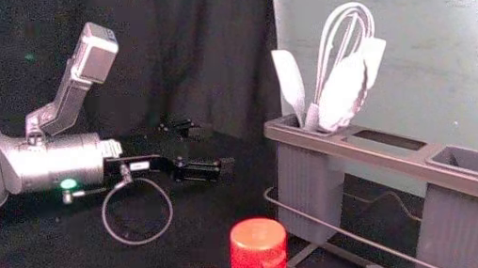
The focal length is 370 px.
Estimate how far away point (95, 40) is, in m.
0.32
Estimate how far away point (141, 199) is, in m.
0.55
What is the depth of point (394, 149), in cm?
33.9
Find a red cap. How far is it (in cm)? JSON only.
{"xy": [258, 240], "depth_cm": 18.9}
